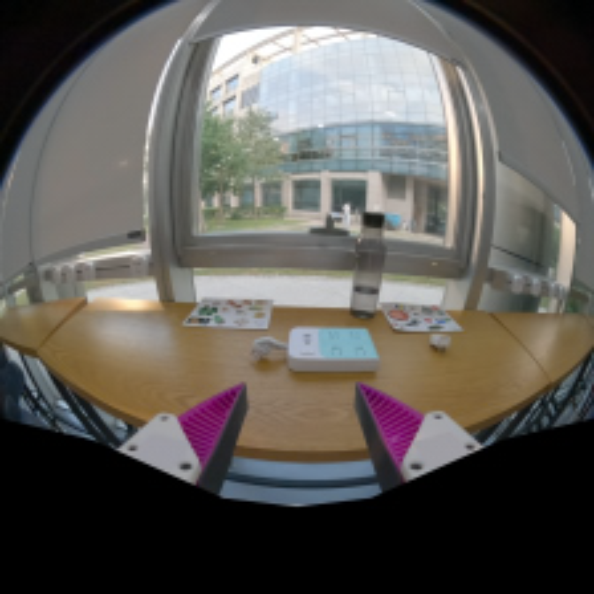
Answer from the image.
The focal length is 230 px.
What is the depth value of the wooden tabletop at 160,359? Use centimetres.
37.9 centimetres
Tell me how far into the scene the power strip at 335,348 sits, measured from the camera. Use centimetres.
38.9 centimetres
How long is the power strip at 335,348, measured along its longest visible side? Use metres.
0.153 metres
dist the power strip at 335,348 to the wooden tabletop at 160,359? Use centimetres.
33.1 centimetres
